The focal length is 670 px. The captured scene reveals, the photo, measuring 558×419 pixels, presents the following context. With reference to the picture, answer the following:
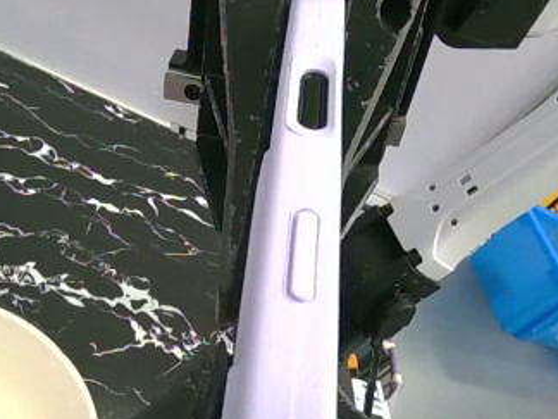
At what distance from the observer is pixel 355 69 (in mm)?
165

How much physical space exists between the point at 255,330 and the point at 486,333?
2.646 feet

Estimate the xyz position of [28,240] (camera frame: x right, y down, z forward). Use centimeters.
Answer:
(-19.3, 2.4, 51.4)

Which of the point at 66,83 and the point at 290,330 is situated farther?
the point at 66,83

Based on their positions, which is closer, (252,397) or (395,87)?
(252,397)

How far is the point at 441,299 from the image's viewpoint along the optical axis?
825 mm

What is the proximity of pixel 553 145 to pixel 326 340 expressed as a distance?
1.449 feet

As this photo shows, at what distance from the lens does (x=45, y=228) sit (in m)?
0.53

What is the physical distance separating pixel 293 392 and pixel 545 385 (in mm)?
852

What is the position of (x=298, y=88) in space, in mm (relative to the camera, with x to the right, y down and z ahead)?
(4, -22, 125)

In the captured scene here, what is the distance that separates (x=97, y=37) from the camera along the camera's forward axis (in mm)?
711

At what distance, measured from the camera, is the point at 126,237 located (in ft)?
1.90

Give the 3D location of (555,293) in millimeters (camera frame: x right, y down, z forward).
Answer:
(334, 102, 808)

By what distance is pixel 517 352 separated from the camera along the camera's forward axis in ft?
2.78

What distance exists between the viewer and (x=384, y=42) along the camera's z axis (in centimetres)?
16.5

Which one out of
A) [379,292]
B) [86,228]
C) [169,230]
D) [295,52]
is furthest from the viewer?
[169,230]

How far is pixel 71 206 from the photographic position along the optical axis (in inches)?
22.30

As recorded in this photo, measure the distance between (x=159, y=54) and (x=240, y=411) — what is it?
2.312 feet

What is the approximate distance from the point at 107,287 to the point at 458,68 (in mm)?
510

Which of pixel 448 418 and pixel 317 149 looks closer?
pixel 317 149

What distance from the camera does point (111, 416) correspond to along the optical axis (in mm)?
449

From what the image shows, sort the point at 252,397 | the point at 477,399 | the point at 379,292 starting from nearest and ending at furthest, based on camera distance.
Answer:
the point at 252,397 → the point at 379,292 → the point at 477,399

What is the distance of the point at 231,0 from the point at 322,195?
0.08 meters
